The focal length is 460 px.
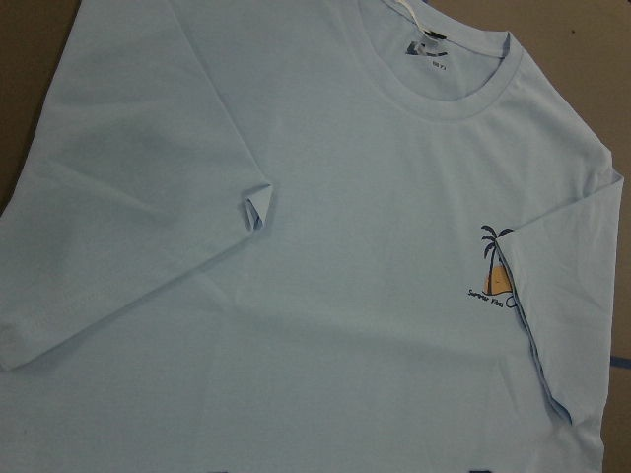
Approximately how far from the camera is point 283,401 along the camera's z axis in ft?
0.994

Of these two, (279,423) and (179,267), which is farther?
(279,423)

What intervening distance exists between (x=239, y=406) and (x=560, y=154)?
1.225 feet

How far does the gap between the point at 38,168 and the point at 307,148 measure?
16.6cm

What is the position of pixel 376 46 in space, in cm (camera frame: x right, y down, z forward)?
(4.7, -15.1, 35.9)

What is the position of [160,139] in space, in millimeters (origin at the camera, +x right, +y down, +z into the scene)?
(-96, -61, 282)

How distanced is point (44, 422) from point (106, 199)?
126 mm

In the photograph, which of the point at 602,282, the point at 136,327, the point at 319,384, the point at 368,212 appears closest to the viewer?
the point at 136,327

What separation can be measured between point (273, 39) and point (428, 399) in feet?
0.950

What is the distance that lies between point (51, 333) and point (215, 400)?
0.101 m

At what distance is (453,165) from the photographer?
0.383 meters

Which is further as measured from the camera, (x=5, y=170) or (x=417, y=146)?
(x=417, y=146)

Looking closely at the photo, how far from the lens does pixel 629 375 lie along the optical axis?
462 mm

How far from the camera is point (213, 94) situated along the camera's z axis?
0.981 feet

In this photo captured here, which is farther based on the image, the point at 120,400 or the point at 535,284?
the point at 535,284

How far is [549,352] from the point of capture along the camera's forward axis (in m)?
0.409

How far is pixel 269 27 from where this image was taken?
320 millimetres

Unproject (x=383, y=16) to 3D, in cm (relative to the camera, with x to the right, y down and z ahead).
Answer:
(5.3, -17.7, 36.4)

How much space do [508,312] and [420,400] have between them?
115 millimetres

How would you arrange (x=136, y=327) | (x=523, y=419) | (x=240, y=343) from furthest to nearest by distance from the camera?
(x=523, y=419) > (x=240, y=343) > (x=136, y=327)

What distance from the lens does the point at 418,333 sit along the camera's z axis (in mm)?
354

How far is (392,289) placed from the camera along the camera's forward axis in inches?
13.68

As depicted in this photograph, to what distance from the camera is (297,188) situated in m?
0.319
